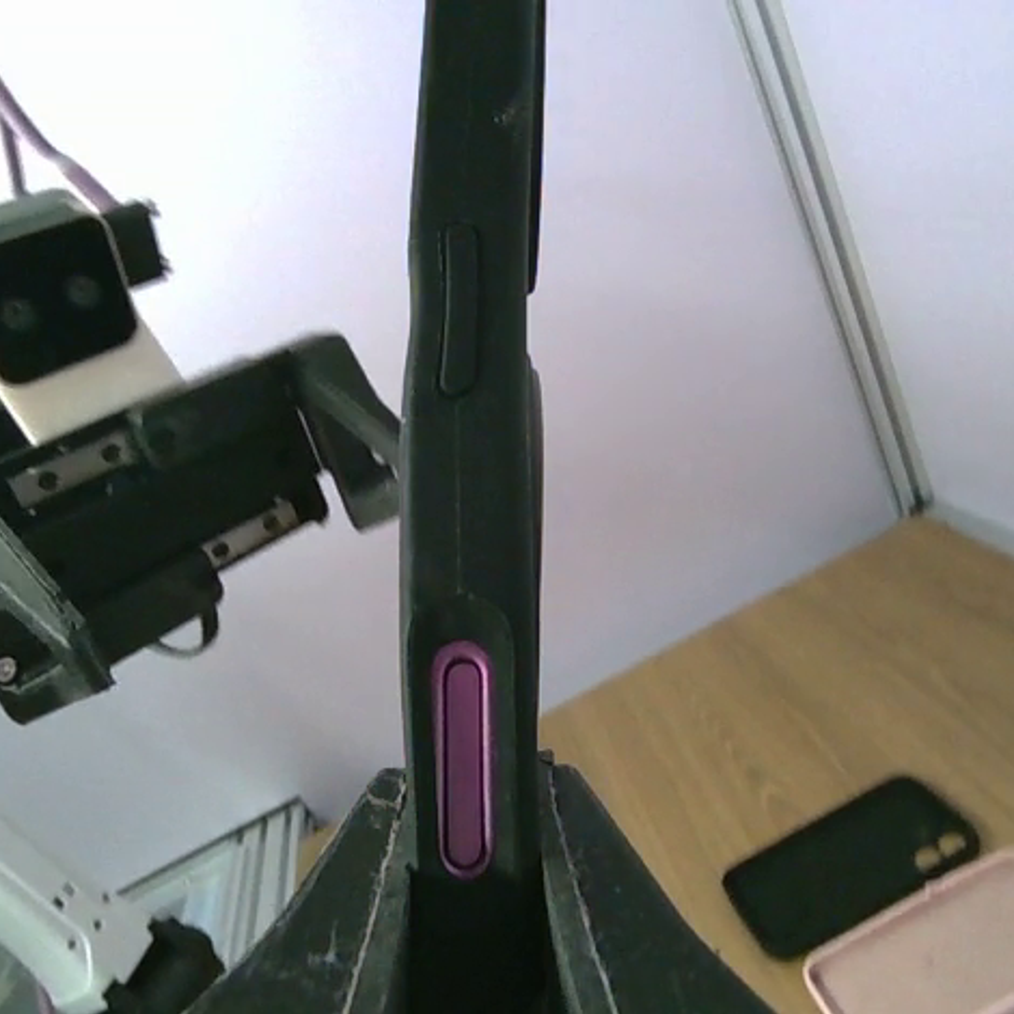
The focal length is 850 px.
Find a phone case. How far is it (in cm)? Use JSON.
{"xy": [855, 861], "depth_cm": 53.4}
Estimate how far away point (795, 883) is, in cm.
54.1
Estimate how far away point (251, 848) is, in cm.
87.5
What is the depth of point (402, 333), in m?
0.77
